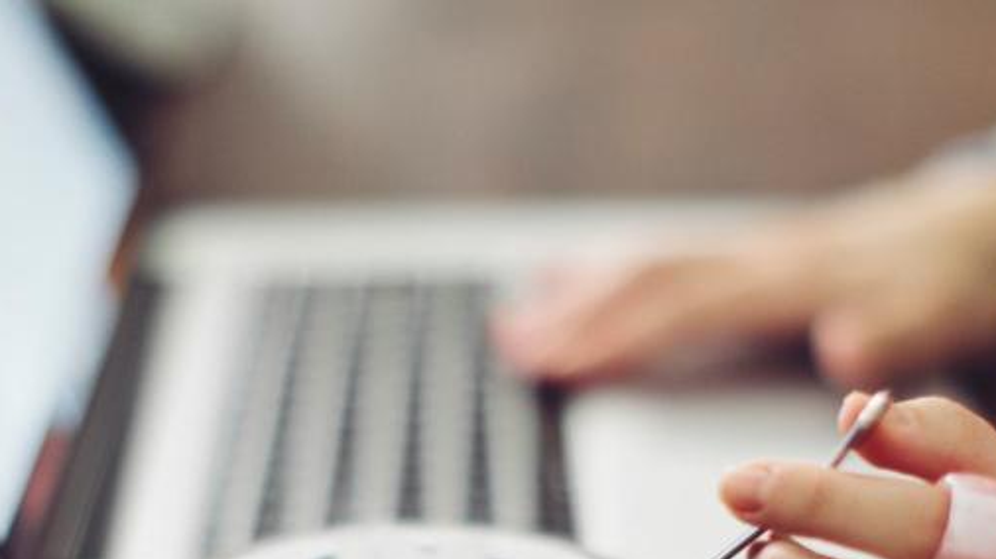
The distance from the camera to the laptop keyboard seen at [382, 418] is 0.989 m.
